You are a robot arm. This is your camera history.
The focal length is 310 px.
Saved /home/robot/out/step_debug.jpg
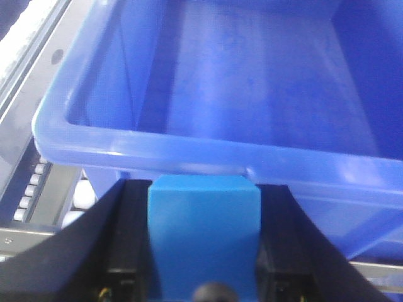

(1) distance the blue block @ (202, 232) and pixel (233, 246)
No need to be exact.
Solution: The 3D distance between the blue block @ (202, 232) and pixel (233, 246) comes to 10 millimetres.
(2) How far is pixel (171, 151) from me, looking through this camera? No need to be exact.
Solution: The distance between the lens and pixel (171, 151) is 175 millimetres.
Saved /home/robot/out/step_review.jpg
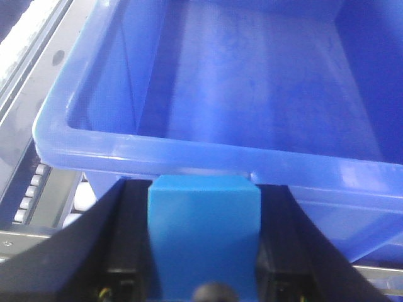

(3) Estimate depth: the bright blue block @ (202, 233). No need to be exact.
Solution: Seen from the camera, the bright blue block @ (202, 233) lies at a depth of 93 millimetres.
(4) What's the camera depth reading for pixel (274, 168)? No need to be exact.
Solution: Pixel (274, 168) is at a depth of 174 millimetres.
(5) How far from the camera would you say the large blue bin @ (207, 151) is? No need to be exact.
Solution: The depth of the large blue bin @ (207, 151) is 177 millimetres.
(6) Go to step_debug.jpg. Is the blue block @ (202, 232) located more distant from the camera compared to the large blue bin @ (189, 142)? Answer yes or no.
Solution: No
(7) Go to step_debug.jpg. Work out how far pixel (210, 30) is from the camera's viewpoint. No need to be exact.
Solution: From where the picture was taken, pixel (210, 30) is about 530 millimetres away.
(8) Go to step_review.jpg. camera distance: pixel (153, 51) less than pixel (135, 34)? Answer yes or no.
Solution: No
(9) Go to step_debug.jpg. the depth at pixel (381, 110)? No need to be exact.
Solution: Relative to the camera, pixel (381, 110) sits at a depth of 409 millimetres.
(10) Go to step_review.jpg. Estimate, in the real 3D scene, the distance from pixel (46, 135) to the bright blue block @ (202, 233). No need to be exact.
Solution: Taking depth into account, pixel (46, 135) and the bright blue block @ (202, 233) are 119 millimetres apart.
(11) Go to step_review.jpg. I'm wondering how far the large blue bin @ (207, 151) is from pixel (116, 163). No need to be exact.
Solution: Pixel (116, 163) and the large blue bin @ (207, 151) are 51 millimetres apart.
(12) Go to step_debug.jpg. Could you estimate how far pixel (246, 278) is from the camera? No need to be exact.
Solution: Pixel (246, 278) sits 93 millimetres from the camera.
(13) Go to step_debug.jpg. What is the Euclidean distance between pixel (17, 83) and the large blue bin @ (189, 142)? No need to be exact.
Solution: distance from pixel (17, 83) to the large blue bin @ (189, 142) is roughly 386 millimetres
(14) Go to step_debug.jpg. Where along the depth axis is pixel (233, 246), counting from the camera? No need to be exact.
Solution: The camera is separated from pixel (233, 246) by 93 millimetres.
